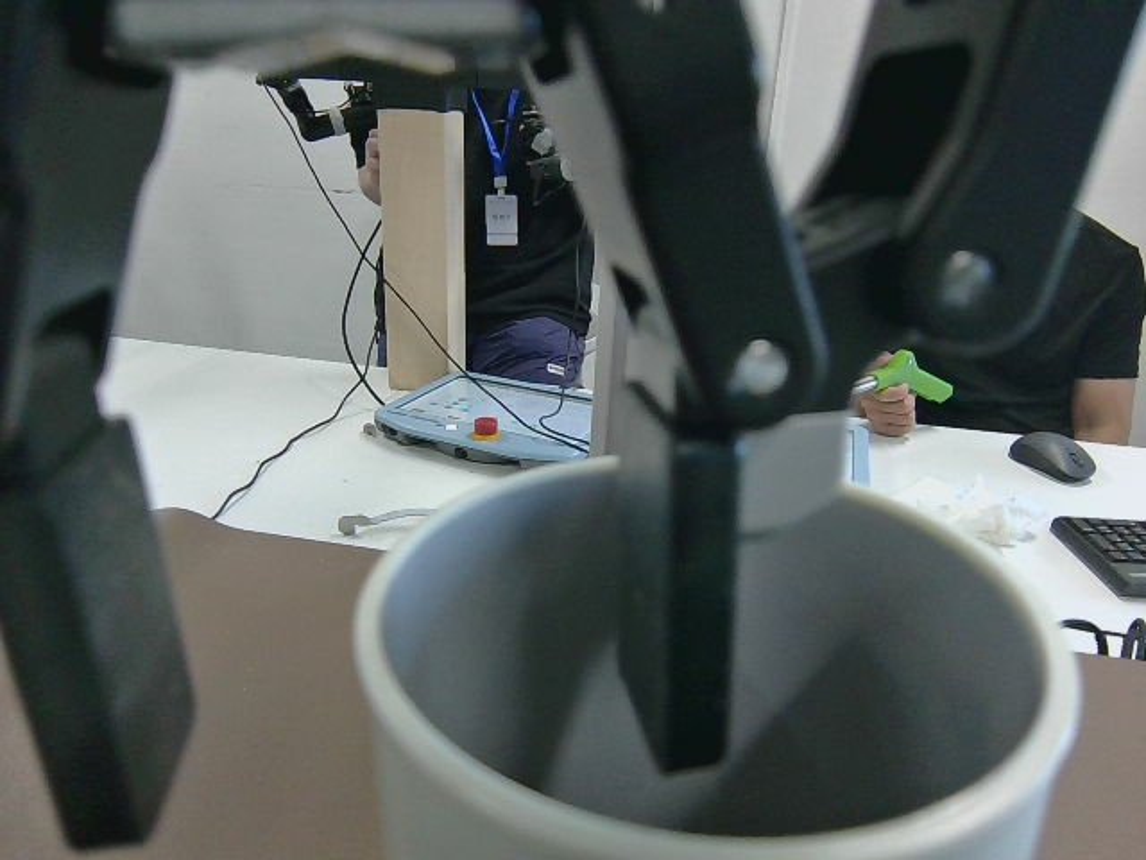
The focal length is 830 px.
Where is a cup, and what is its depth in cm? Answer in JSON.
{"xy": [905, 717], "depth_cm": 12.9}
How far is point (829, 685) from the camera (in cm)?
14.0
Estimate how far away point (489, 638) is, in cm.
13.1
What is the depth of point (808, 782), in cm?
14.5
